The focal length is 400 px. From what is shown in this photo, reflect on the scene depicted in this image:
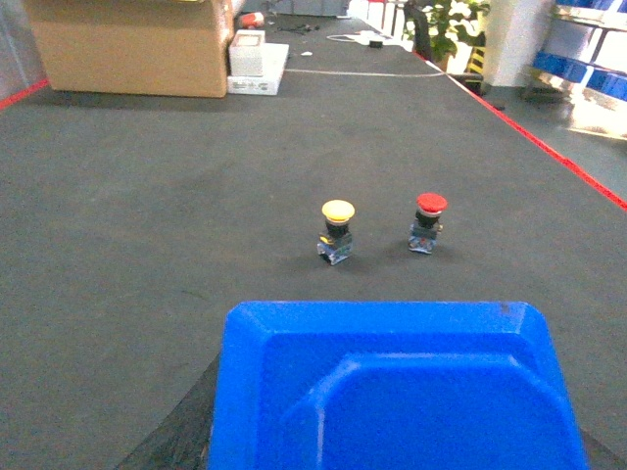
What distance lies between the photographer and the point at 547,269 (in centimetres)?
55.0

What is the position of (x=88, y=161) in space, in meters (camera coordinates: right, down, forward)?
(-0.448, -0.161, 0.753)

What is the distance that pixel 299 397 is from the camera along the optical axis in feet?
0.201

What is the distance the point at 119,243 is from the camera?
1.797 feet

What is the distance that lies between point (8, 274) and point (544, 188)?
2.878 feet

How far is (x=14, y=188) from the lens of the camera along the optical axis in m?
0.656

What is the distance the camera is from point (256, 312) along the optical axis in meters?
0.072

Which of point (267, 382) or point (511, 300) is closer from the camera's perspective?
point (267, 382)

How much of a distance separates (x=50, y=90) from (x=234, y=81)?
49.4cm

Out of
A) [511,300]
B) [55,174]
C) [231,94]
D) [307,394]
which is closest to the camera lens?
[307,394]

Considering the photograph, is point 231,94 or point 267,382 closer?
point 267,382

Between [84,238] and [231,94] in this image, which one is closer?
[84,238]

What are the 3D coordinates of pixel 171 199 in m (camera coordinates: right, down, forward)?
(-0.249, -0.075, 0.651)

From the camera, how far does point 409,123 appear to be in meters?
1.023

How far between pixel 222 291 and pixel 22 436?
223 mm

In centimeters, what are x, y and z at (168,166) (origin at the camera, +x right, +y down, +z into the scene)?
(-29.2, -14.8, 74.6)

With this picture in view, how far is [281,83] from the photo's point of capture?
126.0cm

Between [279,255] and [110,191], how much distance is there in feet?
1.113

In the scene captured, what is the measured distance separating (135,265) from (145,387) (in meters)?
0.189

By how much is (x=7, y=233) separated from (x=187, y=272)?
0.282 metres

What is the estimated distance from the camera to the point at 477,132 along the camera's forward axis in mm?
997

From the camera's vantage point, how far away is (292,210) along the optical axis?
25.23 inches

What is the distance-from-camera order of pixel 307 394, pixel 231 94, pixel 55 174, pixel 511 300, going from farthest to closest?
pixel 231 94 > pixel 55 174 > pixel 511 300 > pixel 307 394
